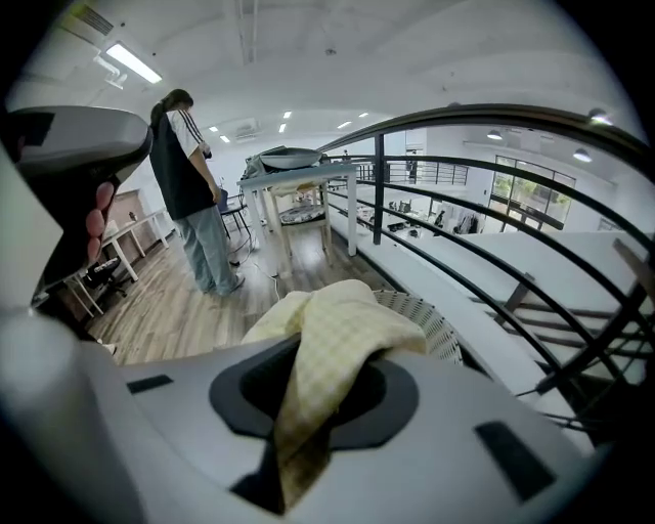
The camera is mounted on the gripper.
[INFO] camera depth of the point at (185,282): 126.2 centimeters
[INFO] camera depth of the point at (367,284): 104.1 centimeters
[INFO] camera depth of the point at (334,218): 196.2 centimeters
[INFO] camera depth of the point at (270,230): 215.5 centimeters
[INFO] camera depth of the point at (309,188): 89.1 centimeters
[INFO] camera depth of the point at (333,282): 109.9 centimeters
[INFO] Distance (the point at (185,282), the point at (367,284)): 171.3 centimeters
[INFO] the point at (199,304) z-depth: 101.2 centimeters
